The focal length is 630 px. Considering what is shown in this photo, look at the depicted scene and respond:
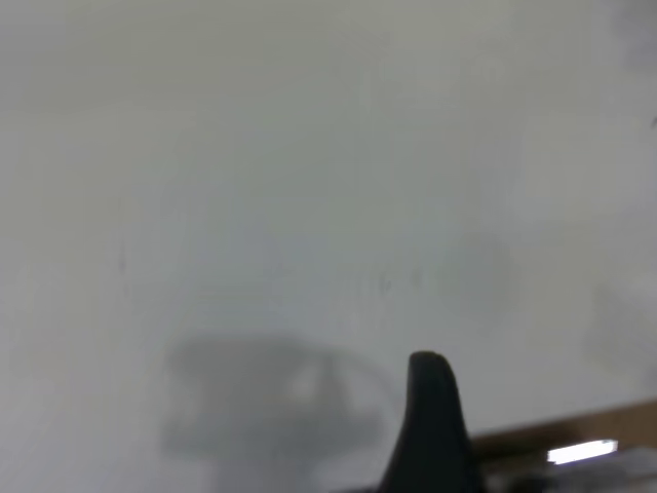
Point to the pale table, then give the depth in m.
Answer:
(308,184), 0.527 m

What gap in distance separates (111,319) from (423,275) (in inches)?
10.00

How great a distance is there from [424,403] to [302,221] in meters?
0.42

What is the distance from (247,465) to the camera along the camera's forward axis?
1.620ft

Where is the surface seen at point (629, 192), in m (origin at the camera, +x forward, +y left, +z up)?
(0.546, -0.253, 0.053)

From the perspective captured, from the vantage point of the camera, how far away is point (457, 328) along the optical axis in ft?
1.71

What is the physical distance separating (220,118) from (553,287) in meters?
0.31

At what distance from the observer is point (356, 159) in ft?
1.75

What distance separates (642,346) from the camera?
52.9 centimetres

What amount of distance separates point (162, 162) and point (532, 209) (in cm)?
31.3

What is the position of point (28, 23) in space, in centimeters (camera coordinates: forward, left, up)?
(52.9, 25.6, 19.3)

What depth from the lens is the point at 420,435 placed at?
95 millimetres

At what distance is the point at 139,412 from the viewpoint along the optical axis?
19.41 inches

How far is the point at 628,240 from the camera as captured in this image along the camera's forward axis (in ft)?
1.77

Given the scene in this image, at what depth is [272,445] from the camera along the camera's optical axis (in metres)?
0.50
